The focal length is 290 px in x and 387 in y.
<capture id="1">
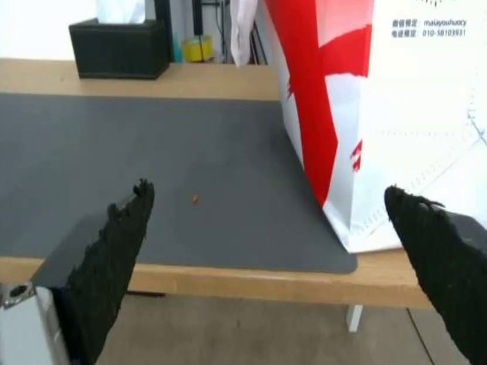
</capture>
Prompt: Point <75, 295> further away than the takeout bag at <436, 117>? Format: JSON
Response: {"result": false}

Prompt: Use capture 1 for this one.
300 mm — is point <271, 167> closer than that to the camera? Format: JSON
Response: {"result": false}

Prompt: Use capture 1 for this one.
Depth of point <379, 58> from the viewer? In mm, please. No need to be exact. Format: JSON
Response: {"result_mm": 236}

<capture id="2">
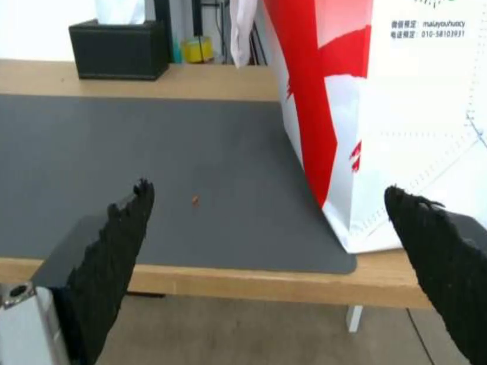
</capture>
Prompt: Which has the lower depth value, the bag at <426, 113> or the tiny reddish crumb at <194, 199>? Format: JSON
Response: {"result": "bag"}

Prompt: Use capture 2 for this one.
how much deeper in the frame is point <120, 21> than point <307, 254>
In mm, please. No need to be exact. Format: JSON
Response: {"result_mm": 436}

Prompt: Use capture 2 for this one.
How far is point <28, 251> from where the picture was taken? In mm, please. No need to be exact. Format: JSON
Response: {"result_mm": 325}

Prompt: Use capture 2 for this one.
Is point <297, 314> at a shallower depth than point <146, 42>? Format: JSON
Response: {"result": false}

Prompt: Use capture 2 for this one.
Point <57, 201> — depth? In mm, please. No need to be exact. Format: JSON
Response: {"result_mm": 387}

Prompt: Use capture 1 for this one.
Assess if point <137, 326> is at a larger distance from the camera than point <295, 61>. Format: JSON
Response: {"result": true}

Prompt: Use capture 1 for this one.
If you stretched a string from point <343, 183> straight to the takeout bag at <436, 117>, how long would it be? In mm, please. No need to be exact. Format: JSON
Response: {"result_mm": 91}

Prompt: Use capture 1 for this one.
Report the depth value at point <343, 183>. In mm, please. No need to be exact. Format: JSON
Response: {"result_mm": 283}

